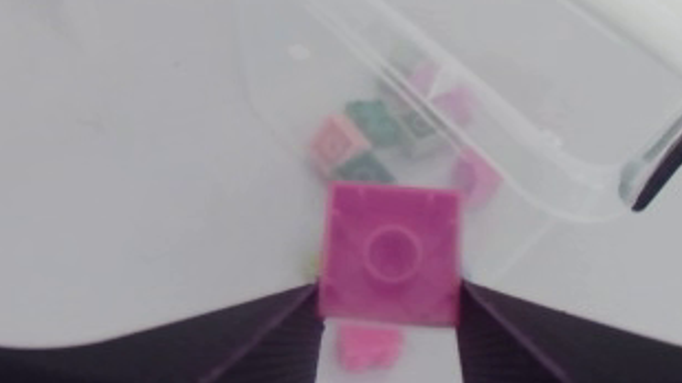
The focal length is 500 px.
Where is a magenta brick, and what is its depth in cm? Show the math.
Position in the image: (388, 252)
Edges: (386, 324), (397, 186)
Size in pixels = √((397 - 386)² + (324 - 186)²) = 138 px
True size ≈ 3.0 cm
Distance = focal length × true size / size in pixels = 500 × 3.0 / 138 = 10.9 cm
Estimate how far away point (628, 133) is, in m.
0.425
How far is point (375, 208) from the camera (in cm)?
10.8
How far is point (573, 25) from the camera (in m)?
0.310
